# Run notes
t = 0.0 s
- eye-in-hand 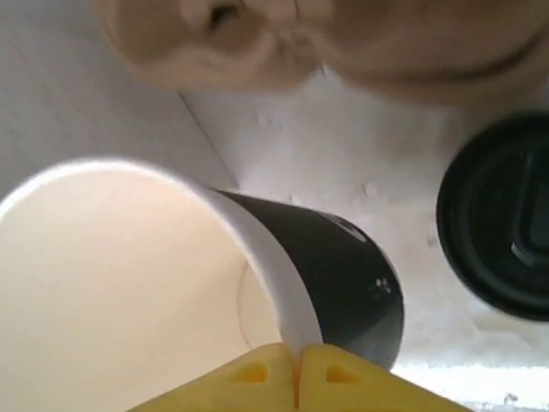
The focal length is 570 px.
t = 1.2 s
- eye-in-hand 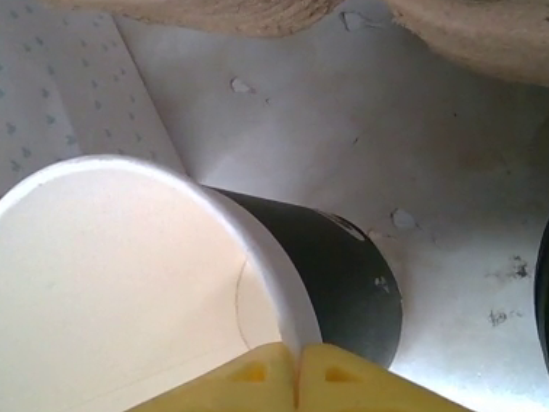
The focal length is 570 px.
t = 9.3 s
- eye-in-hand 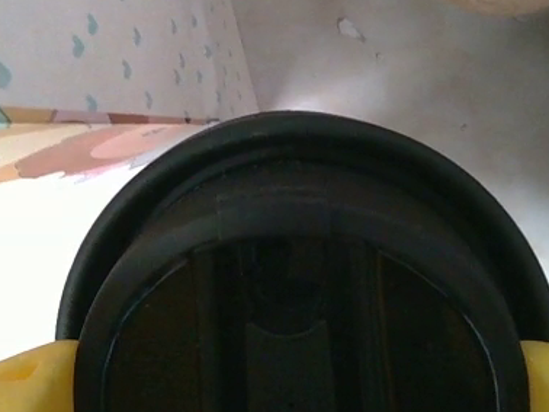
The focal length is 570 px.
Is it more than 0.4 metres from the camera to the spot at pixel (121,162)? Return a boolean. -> False
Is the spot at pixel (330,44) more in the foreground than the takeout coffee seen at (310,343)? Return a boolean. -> False
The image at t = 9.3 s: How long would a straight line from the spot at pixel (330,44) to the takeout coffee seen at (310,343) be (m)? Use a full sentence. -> The estimated distance from the takeout coffee seen at (310,343) to the spot at pixel (330,44) is 0.139 metres.
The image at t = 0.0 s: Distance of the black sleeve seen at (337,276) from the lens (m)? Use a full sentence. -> The distance from the camera to the black sleeve seen at (337,276) is 0.128 metres.
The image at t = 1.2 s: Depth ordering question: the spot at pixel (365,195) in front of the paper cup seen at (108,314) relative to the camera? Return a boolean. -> False
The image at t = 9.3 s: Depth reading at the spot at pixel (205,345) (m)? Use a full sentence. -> Relative to the camera, the spot at pixel (205,345) sits at a depth of 0.084 metres.
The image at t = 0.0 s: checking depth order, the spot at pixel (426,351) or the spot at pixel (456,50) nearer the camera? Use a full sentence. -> Checking the spot at pixel (426,351) against the spot at pixel (456,50), the one with less depth is the spot at pixel (456,50).
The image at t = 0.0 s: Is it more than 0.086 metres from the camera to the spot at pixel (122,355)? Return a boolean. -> True
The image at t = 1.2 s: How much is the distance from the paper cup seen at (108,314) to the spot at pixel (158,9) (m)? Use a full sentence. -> The paper cup seen at (108,314) and the spot at pixel (158,9) are 0.080 metres apart.
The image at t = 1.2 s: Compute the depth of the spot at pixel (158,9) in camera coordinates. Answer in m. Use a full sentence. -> The range from the camera to the spot at pixel (158,9) is 0.141 metres.
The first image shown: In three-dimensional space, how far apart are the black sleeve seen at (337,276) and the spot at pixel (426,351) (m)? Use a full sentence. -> Measured point to point, the black sleeve seen at (337,276) and the spot at pixel (426,351) are 0.204 metres apart.
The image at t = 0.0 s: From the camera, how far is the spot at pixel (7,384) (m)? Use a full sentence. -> The camera depth at the spot at pixel (7,384) is 0.136 metres.
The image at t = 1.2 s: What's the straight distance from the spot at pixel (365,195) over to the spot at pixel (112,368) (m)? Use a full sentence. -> The real-world distance between the spot at pixel (365,195) and the spot at pixel (112,368) is approximately 0.098 metres.
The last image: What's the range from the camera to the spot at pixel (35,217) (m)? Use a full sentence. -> The spot at pixel (35,217) has a depth from the camera of 0.227 metres.
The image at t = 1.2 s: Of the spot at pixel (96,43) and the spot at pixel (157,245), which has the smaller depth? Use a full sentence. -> In the comparison between the spot at pixel (96,43) and the spot at pixel (157,245), the closer to the camera is the spot at pixel (157,245).
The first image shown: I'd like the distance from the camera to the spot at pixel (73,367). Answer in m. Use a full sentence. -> The spot at pixel (73,367) has a depth from the camera of 0.149 metres.
